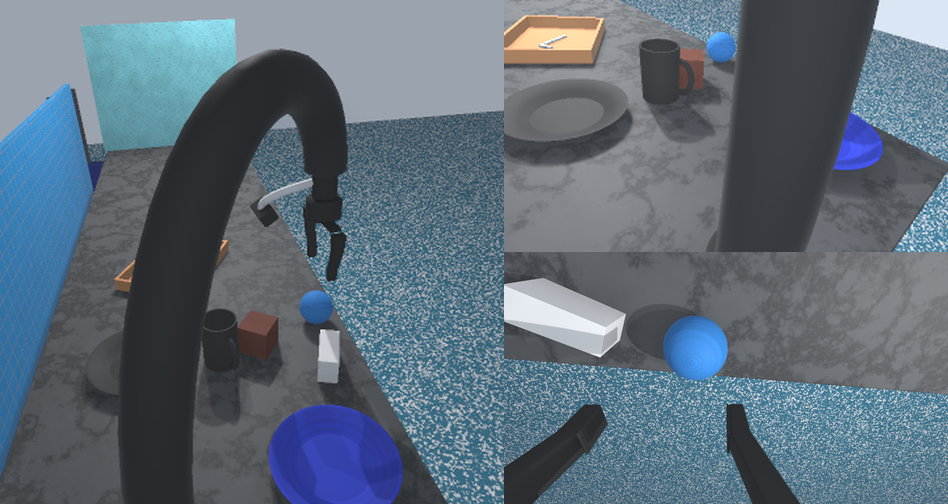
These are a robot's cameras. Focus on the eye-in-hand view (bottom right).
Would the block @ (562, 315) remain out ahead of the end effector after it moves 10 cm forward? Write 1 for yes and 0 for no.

0

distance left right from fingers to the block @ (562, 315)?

Left 10.5 cm

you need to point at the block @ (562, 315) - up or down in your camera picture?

Up

